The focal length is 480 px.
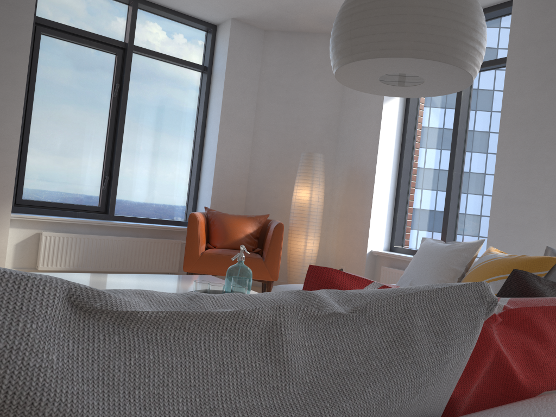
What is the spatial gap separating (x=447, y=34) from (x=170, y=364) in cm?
163

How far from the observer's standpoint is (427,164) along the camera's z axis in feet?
16.5

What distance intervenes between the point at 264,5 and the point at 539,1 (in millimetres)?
2554

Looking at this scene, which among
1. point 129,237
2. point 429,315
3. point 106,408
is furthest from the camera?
point 129,237

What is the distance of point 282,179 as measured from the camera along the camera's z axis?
5.60 metres

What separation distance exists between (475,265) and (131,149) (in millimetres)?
3885

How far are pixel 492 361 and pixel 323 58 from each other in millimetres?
5334

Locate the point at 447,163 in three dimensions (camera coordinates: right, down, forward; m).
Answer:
(1.70, -0.45, 4.82)

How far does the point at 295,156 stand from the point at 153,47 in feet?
6.58

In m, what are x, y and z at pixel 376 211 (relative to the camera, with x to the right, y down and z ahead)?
(1.02, 0.03, 5.01)

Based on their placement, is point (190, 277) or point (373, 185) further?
point (373, 185)

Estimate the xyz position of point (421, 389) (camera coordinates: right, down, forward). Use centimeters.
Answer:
(12, 15, 40)

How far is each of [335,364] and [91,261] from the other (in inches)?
188

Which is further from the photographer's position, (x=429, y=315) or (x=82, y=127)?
(x=82, y=127)

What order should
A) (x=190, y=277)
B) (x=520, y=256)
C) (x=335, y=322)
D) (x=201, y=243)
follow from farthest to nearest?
(x=201, y=243), (x=190, y=277), (x=520, y=256), (x=335, y=322)

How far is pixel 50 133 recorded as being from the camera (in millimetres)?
4842

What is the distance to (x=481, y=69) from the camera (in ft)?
15.0

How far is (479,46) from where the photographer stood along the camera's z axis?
173 centimetres

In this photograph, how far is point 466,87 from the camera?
1.92 metres

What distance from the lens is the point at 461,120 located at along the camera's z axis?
4.64 meters

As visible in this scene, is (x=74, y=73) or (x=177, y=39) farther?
(x=177, y=39)

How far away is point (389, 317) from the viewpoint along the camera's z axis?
42cm

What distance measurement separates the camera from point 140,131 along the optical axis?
5367mm
